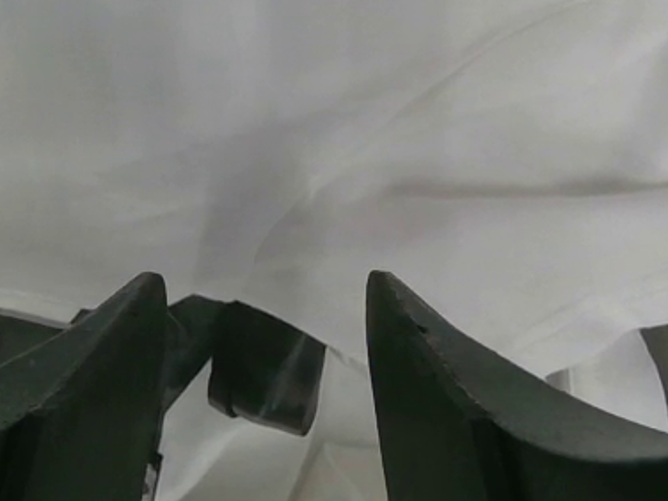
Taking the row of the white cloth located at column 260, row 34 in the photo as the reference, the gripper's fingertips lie below it.
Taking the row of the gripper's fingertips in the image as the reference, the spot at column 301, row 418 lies below it.
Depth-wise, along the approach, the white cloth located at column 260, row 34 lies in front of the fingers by 2.3 in.
